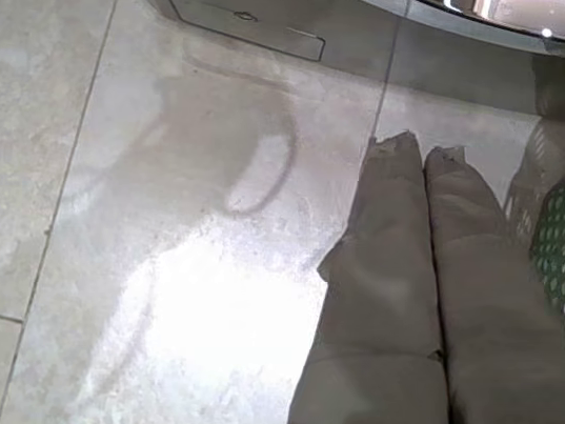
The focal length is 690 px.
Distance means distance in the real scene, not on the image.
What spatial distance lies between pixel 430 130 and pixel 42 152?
18.33 inches

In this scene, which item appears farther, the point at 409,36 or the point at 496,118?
the point at 496,118

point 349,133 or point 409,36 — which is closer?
point 409,36

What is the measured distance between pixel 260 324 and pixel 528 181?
380 mm

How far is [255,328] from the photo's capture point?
0.830 m

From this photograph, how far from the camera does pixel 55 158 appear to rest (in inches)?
32.95

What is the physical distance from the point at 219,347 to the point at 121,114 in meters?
0.301

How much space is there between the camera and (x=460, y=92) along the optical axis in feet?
2.552

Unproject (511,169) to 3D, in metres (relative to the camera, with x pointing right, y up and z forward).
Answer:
(0.290, 0.053, 0.842)

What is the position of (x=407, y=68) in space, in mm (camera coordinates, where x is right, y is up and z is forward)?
(135, 155, 729)

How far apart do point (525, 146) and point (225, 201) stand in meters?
0.383

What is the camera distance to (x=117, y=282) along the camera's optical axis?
32.80 inches

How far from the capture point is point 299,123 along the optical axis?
83.5cm

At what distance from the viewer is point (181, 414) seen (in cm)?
82.9

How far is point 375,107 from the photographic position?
838mm

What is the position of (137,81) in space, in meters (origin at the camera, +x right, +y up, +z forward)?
(-0.172, 0.155, 0.834)

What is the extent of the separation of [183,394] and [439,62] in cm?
48.3

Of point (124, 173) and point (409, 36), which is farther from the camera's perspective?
point (124, 173)

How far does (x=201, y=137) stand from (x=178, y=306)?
0.204 metres

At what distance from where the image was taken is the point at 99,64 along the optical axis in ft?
2.739

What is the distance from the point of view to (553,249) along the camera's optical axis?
70.5cm
